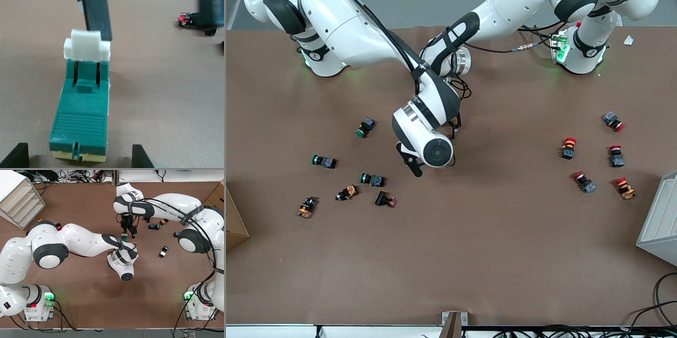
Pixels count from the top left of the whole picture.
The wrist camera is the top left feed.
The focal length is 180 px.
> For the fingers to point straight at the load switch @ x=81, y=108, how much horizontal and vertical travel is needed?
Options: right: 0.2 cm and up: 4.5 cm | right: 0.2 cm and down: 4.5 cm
right: 0.2 cm and up: 4.5 cm
